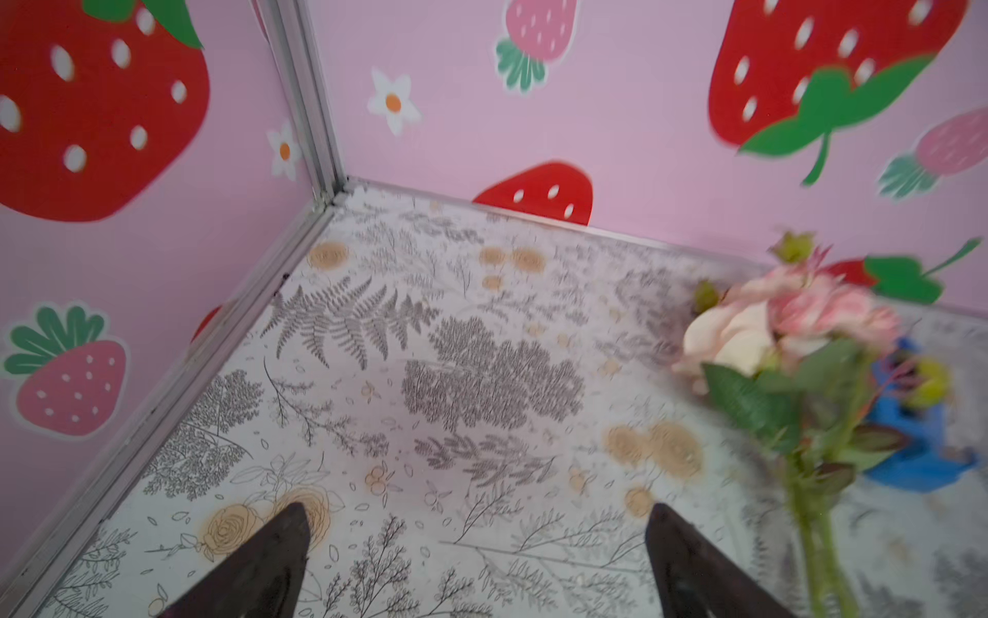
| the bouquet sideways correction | right by 21.7 centimeters |
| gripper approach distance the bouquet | 15.0 centimeters |
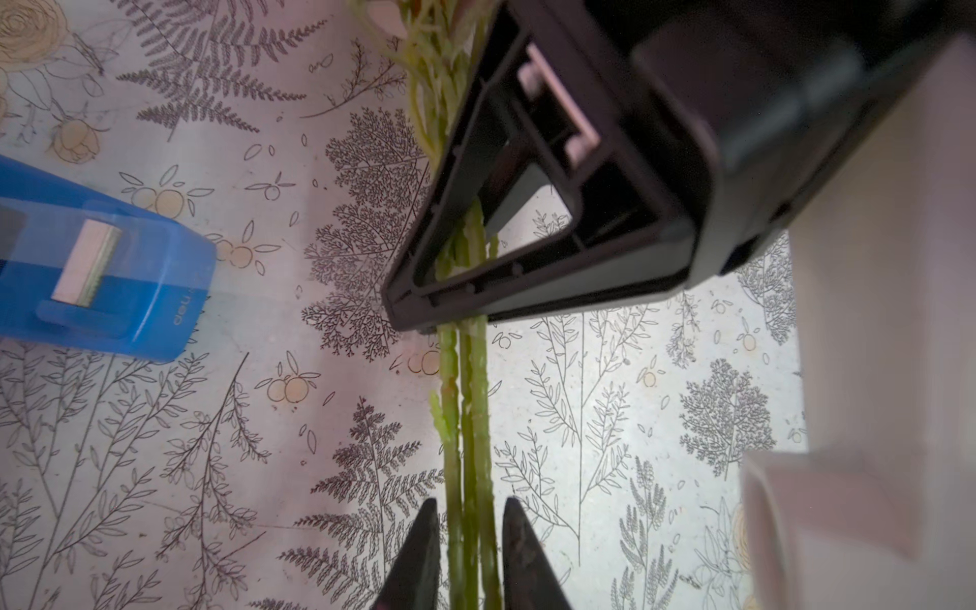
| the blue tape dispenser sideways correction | left by 12.1 centimeters |
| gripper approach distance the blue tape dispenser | 4.3 centimeters |
